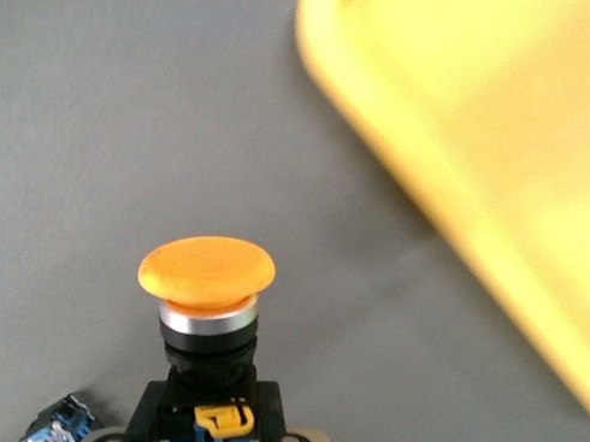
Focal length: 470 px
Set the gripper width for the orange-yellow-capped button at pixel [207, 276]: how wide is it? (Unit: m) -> 0.038
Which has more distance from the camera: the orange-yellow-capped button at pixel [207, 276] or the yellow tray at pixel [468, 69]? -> yellow tray
